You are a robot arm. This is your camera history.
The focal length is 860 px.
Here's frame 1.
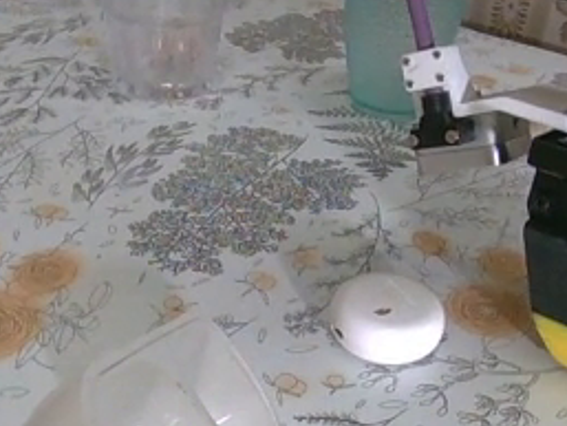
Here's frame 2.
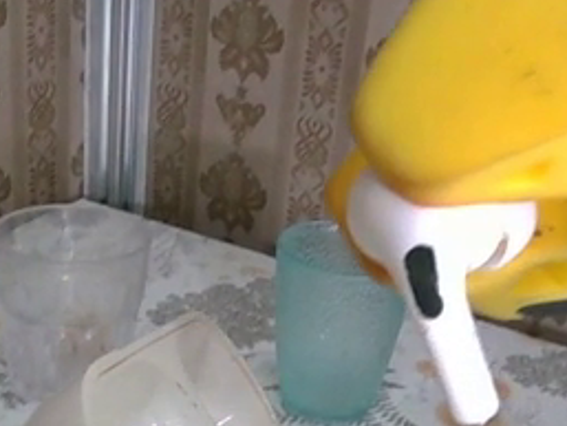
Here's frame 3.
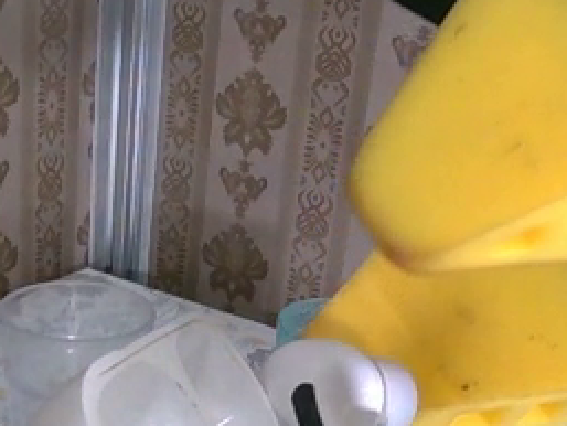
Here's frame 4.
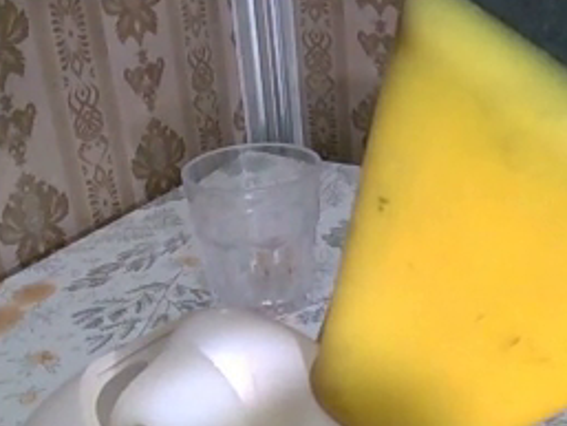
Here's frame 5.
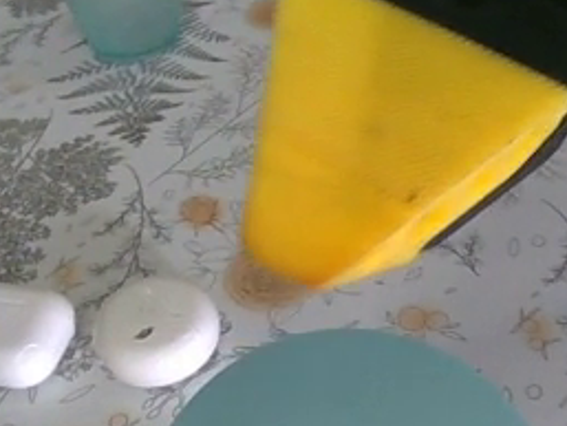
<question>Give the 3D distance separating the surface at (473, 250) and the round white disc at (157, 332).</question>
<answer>roughly 138 mm</answer>
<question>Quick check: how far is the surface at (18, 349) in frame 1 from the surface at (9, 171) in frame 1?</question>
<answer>roughly 145 mm</answer>
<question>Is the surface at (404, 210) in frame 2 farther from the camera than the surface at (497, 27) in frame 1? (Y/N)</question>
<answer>N</answer>
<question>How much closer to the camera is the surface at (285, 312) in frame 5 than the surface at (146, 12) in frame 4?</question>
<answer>372 mm</answer>
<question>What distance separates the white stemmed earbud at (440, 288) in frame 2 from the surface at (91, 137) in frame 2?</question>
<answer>roughly 723 mm</answer>
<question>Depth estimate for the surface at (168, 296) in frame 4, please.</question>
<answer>roughly 570 mm</answer>
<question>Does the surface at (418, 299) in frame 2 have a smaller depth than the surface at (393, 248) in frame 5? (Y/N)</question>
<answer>Y</answer>
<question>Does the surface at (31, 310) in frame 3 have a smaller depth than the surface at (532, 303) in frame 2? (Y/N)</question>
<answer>N</answer>
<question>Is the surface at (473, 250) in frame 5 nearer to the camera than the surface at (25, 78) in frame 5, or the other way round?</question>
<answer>the surface at (473, 250) in frame 5</answer>
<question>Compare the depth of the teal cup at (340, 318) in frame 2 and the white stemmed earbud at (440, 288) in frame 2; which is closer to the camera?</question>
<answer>the white stemmed earbud</answer>
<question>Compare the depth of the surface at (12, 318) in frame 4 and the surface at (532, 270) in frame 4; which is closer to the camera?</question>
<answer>the surface at (532, 270) in frame 4</answer>
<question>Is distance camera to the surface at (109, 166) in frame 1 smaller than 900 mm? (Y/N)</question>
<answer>Y</answer>
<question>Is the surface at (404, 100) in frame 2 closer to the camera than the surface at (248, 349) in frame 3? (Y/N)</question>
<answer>Y</answer>
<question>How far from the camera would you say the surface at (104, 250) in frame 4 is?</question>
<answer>roughly 648 mm</answer>
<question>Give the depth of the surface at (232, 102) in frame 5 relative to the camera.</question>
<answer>roughly 467 mm</answer>
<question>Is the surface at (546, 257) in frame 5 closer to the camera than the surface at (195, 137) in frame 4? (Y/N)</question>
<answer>Y</answer>
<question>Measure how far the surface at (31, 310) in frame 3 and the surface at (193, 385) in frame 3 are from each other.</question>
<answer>roughly 427 mm</answer>
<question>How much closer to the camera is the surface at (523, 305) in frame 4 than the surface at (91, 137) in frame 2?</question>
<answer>723 mm</answer>
